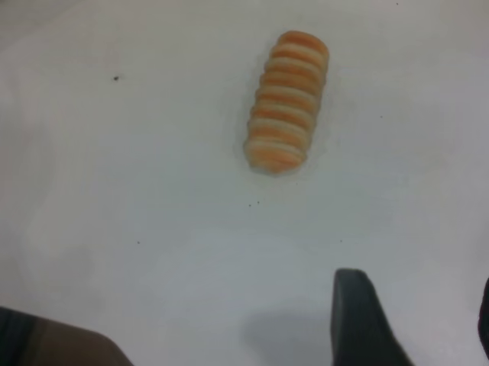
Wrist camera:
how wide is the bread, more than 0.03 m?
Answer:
Yep
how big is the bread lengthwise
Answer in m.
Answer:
0.142 m
